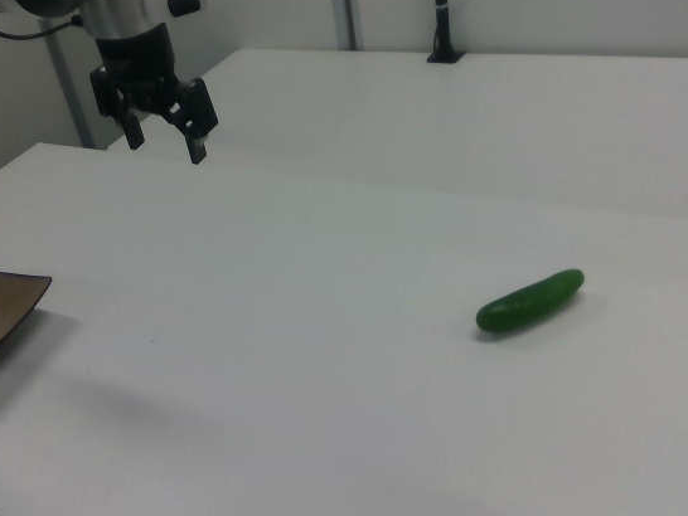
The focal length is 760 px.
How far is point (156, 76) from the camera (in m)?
0.799
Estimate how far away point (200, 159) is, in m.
0.865
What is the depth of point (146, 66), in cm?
78.7
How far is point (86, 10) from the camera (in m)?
0.747
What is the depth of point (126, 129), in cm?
89.1
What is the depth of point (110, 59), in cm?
78.7
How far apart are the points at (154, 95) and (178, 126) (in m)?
0.043
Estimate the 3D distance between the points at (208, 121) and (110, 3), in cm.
16.6
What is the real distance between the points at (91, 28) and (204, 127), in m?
0.154
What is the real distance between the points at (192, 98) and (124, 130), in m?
0.132
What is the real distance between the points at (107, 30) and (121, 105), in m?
0.120
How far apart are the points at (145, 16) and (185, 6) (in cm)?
4.2
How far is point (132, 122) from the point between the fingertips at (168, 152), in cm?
5.5
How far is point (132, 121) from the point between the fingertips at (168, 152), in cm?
5.5
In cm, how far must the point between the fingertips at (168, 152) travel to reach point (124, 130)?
5.7
